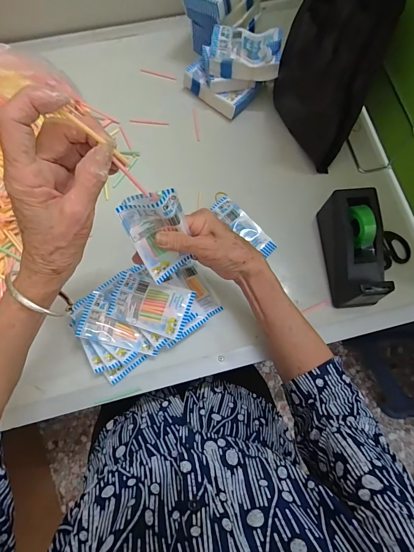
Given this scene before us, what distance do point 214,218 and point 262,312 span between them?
12.2 centimetres

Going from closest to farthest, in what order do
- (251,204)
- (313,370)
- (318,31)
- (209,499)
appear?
(209,499)
(313,370)
(318,31)
(251,204)

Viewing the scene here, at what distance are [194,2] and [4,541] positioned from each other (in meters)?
0.692

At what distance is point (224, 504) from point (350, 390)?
18.3 centimetres

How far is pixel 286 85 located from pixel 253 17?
16.7 cm

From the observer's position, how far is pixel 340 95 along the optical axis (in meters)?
0.400

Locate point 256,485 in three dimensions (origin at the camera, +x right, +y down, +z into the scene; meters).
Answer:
(0.048, 0.204, 0.286)

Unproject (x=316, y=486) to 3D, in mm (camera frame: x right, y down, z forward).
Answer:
(101, 194, 269)

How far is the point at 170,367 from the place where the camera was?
1.375 ft

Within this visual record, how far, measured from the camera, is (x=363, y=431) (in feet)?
1.009

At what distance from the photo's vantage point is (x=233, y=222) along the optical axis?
45.5 centimetres

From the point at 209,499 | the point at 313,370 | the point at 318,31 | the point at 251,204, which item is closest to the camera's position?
the point at 209,499

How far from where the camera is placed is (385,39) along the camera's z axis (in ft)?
1.217

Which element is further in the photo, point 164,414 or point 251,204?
point 251,204

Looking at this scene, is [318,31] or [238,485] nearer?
[238,485]

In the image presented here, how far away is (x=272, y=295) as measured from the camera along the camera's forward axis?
356 millimetres

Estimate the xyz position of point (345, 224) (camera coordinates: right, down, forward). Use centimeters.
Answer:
(18.2, -6.6, 41.0)

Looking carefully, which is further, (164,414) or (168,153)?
(168,153)

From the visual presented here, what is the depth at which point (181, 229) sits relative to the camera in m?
0.335

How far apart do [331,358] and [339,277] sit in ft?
0.401

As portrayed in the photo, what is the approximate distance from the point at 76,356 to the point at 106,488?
0.173 metres

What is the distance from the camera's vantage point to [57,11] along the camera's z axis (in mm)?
634

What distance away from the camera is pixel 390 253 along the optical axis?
1.507 ft
